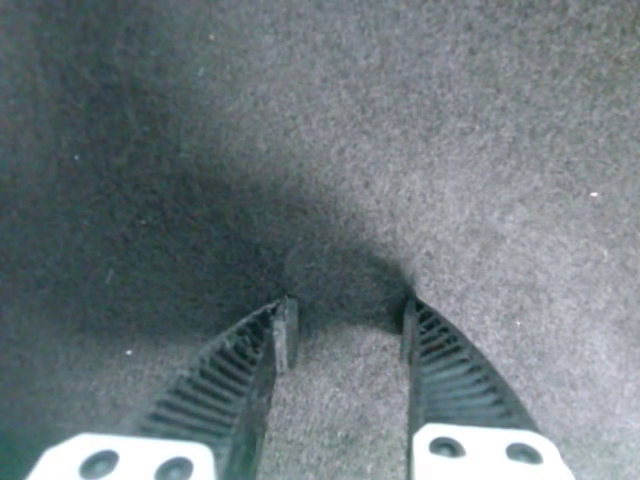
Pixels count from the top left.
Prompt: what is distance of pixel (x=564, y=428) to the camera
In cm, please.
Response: 12.8 cm.

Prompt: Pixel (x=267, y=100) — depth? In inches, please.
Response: About 4.3 in.

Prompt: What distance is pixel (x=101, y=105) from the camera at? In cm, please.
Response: It's about 10.8 cm away.

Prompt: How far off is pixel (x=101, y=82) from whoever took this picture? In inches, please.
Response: Roughly 4.2 in from the viewpoint.

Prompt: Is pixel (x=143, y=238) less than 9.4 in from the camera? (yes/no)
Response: Yes.

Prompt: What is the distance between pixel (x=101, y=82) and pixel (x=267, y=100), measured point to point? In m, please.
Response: Around 0.039 m, point to point.

